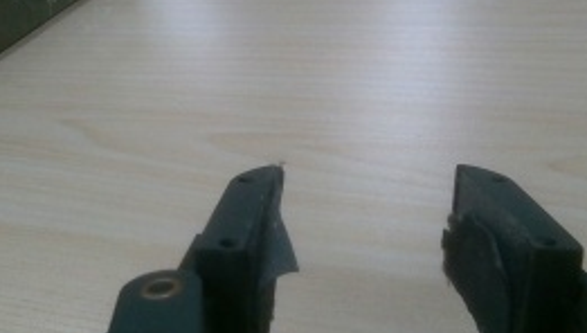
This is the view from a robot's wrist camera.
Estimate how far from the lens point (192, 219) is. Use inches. 7.7 inches
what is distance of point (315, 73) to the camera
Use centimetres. 27.0 centimetres
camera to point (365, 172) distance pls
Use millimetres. 202 millimetres
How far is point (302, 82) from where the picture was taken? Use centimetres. 26.4 centimetres
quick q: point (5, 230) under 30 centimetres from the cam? yes
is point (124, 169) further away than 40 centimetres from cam no
